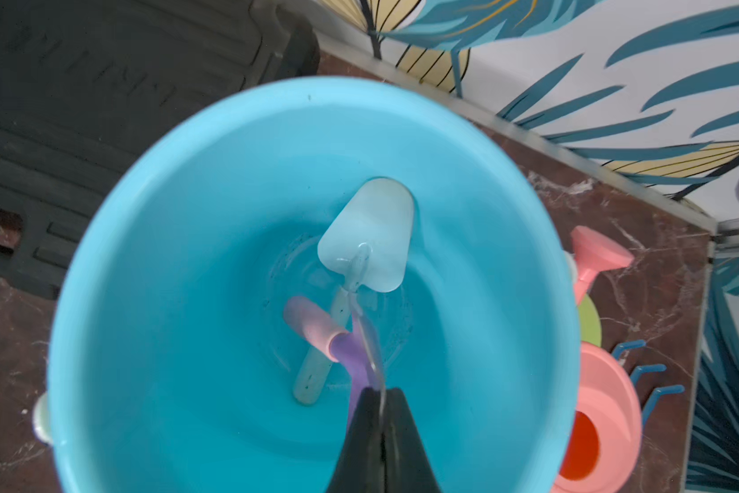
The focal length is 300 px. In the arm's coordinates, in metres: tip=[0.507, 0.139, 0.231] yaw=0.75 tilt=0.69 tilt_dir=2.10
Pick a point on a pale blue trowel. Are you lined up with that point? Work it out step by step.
Pale blue trowel: at (366, 236)
Going straight down, the gripper lands at: (382, 403)
Gap right in the picture ≈ 0.010 m (measured parallel to the ground, though from here the point appears left of the landing spot)
Gap up in the picture ≈ 0.074 m
Picture right, in the arm's axes = (cos(yaw), sin(yaw)) = (cos(0.75), sin(0.75)) = (0.732, 0.682)
Picture up, in the arm's axes = (-sin(yaw), cos(yaw)) = (-0.682, 0.732)
Move = gap right × picture right + gap up × picture up = 0.010 × (0.732, 0.682) + 0.074 × (-0.682, 0.732) = (-0.043, 0.061) m
Target = tip + move = (0.507, 0.139) + (-0.043, 0.061) = (0.464, 0.200) m
Distance to move = √((-0.043)² + 0.061²) = 0.075 m
Lined up (within 0.02 m)? 0.075 ≥ 0.02, so no
